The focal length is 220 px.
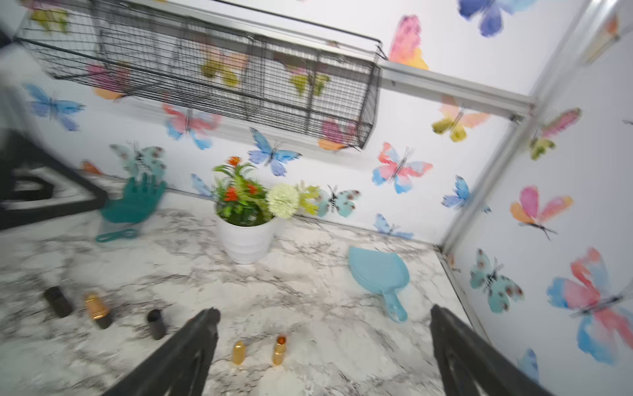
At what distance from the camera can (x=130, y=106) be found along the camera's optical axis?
54.9 cm

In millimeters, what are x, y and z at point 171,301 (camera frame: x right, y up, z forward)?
(-254, -171, 385)

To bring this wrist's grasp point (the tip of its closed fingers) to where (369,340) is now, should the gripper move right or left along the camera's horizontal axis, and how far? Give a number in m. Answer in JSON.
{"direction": "right", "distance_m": 0.093}

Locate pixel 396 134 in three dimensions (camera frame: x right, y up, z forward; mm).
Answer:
(194, 142, 548)

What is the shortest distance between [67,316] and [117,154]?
42.6 cm

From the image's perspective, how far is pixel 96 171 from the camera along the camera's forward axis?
633 mm

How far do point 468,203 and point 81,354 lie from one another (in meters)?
0.82

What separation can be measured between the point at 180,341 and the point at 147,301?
1.333 ft

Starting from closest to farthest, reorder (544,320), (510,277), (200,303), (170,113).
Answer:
(200,303)
(544,320)
(510,277)
(170,113)

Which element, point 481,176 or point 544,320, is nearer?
point 544,320

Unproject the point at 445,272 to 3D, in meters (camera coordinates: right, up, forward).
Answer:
(0.337, -0.186, 0.585)

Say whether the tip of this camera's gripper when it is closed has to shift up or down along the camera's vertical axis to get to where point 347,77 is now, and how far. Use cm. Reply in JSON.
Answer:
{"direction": "up", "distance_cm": 28.3}

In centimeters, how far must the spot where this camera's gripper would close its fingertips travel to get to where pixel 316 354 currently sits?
33.1

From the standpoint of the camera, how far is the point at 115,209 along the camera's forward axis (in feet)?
1.69

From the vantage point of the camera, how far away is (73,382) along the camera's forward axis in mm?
282

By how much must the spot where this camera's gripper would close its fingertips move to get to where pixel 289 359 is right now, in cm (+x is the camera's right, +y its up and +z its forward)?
(-4.6, -19.0, 25.6)

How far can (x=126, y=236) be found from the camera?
468 mm

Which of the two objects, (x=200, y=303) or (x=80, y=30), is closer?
(x=200, y=303)

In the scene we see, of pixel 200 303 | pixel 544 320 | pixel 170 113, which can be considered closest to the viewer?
pixel 200 303

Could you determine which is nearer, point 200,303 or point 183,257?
point 200,303

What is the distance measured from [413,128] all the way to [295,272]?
420 mm

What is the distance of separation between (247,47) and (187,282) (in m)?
0.45

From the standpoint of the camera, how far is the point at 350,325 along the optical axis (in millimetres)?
417

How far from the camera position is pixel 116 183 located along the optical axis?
606 millimetres

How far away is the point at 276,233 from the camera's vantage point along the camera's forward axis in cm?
57.1

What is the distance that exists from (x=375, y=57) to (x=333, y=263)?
16.74 inches

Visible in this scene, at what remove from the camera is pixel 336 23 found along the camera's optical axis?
0.44 metres
